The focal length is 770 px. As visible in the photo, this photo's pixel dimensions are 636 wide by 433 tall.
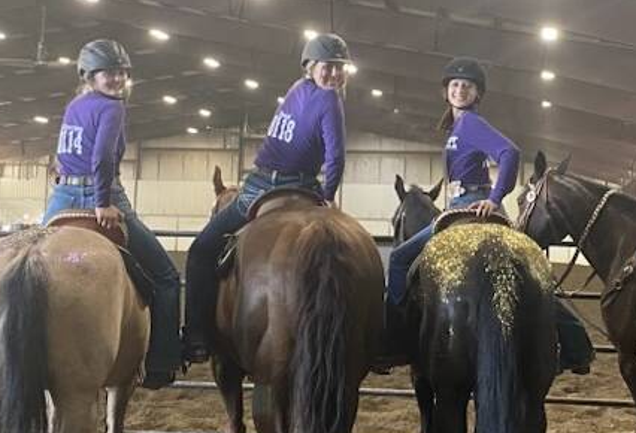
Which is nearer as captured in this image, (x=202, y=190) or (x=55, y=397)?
(x=55, y=397)

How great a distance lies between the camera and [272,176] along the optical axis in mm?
4149

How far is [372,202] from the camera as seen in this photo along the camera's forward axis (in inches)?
1465

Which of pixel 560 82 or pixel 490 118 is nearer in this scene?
pixel 560 82

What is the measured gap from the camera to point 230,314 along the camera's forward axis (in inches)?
151

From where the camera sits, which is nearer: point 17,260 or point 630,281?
point 17,260

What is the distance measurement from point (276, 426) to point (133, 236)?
1558 mm

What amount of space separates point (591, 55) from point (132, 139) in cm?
2882

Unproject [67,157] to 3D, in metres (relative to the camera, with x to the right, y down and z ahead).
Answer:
(-1.24, -0.29, 4.20)

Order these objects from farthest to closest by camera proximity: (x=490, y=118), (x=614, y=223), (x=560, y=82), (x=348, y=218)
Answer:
1. (x=490, y=118)
2. (x=560, y=82)
3. (x=614, y=223)
4. (x=348, y=218)

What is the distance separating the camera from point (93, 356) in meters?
3.50

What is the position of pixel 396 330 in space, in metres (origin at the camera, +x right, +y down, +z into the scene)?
(0.40, 0.58, 3.86)

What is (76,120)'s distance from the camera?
4.15 metres

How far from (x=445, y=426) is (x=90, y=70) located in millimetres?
2529

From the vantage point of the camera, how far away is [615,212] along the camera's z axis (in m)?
4.78

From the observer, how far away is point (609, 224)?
15.7 ft

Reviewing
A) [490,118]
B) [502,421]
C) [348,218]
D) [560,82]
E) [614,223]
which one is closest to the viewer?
[502,421]

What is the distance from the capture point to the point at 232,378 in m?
4.37

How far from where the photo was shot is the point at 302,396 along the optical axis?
3156mm

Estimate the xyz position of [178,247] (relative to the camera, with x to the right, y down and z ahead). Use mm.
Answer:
(-6528, 1514, 38704)

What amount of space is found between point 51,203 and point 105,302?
2.98 feet

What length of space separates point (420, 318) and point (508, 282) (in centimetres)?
51

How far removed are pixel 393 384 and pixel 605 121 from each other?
59.4ft
